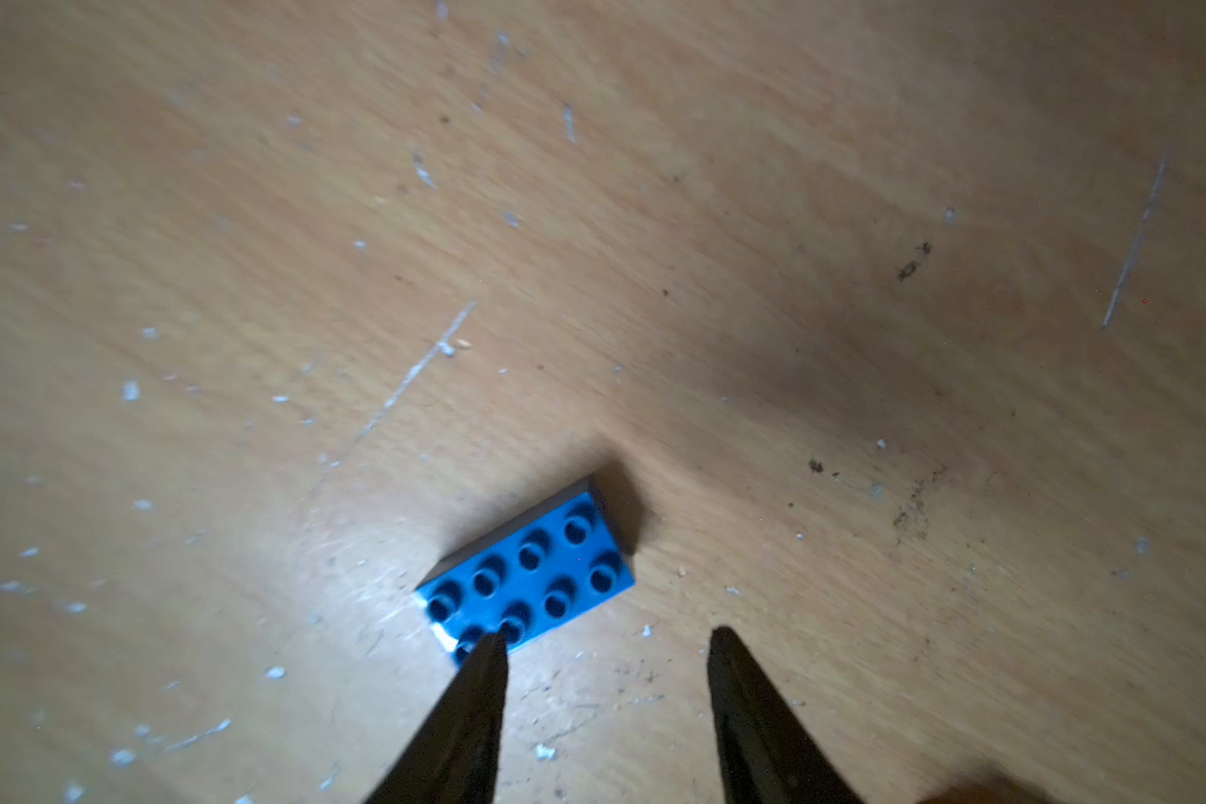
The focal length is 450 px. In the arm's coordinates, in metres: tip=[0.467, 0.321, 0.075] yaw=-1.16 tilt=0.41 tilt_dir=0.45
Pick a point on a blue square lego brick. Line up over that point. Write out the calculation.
Blue square lego brick: at (545, 567)
Going straight down, the gripper lands at: (600, 571)
Offset right in the image ≈ -0.017 m
Offset up in the image ≈ 0.000 m
Image right, in the arm's axes = (cos(yaw), sin(yaw)) = (cos(-1.16), sin(-1.16)) = (0.399, -0.917)
Image up, in the arm's axes = (-sin(yaw), cos(yaw)) = (0.917, 0.399)
Move = offset right * image right + offset up * image up = -0.017 * (0.399, -0.917) + 0.000 * (0.917, 0.399) = (-0.007, 0.016) m
Target = tip + move = (0.467, 0.321) + (-0.007, 0.016) = (0.460, 0.337) m
Distance to move = sqrt((-0.007)^2 + 0.016^2) = 0.017 m
Lined up before the move (within 0.02 m)? 0.017 < 0.02, so yes
